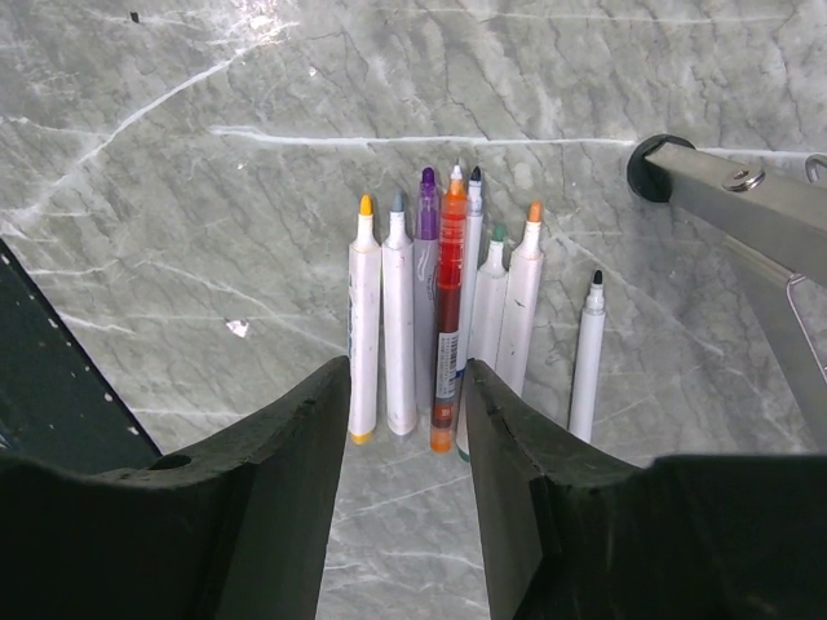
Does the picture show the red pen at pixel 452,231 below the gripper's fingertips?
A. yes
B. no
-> B
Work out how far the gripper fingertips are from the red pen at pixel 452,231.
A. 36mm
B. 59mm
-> B
